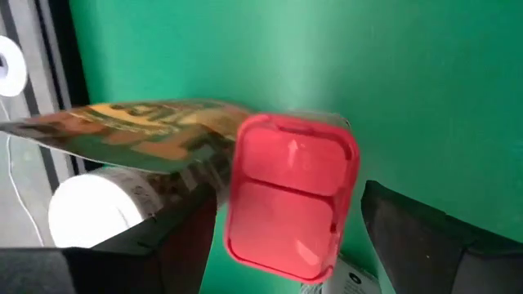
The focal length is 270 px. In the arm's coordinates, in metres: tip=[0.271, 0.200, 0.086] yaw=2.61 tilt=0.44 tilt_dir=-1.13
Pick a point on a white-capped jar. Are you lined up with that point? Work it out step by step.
White-capped jar: at (97, 214)
Going straight down, the gripper lands at: (288, 195)
Gap right in the image ≈ -0.053 m
Gap up in the image ≈ 0.000 m
Image right, in the arm's axes = (cos(yaw), sin(yaw)) = (cos(2.61), sin(2.61)) = (-0.862, 0.507)
Image up, in the arm's axes = (-sin(yaw), cos(yaw)) = (-0.507, -0.862)
Move = gap right × image right + gap up × image up = -0.053 × (-0.862, 0.507) + 0.000 × (-0.507, -0.862) = (0.046, -0.027) m
Target = tip + move = (0.271, 0.200) + (0.046, -0.027) = (0.317, 0.173) m
Length of the move = √(0.046² + (-0.027)²) = 0.053 m
Lined up (within 0.02 m)? 0.053 ≥ 0.02, so no
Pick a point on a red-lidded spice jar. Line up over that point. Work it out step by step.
Red-lidded spice jar: at (291, 196)
Going straight down, the gripper lands at: (288, 195)
Gap right in the image ≈ 0.003 m
Gap up in the image ≈ 0.002 m
Image right, in the arm's axes = (cos(yaw), sin(yaw)) = (cos(2.61), sin(2.61)) = (-0.862, 0.507)
Image up, in the arm's axes = (-sin(yaw), cos(yaw)) = (-0.507, -0.862)
Move = gap right × image right + gap up × image up = 0.003 × (-0.862, 0.507) + 0.002 × (-0.507, -0.862) = (-0.004, 0.000) m
Target = tip + move = (0.271, 0.200) + (-0.004, 0.000) = (0.267, 0.200) m
Length of the move = √((-0.004)² + 0.000²) = 0.004 m
Lined up before the move (within 0.02 m)? 0.004 < 0.02, so yes
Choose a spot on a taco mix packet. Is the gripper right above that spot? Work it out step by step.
Taco mix packet: at (155, 134)
Going straight down, the gripper lands at: (288, 195)
Gap right in the image ≈ -0.039 m
Gap up in the image ≈ 0.026 m
Image right, in the arm's axes = (cos(yaw), sin(yaw)) = (cos(2.61), sin(2.61)) = (-0.862, 0.507)
Image up, in the arm's axes = (-sin(yaw), cos(yaw)) = (-0.507, -0.862)
Move = gap right × image right + gap up × image up = -0.039 × (-0.862, 0.507) + 0.026 × (-0.507, -0.862) = (0.020, -0.042) m
Target = tip + move = (0.271, 0.200) + (0.020, -0.042) = (0.291, 0.158) m
Length of the move = √(0.020² + (-0.042)²) = 0.047 m
Lined up (within 0.02 m)? 0.047 ≥ 0.02, so no
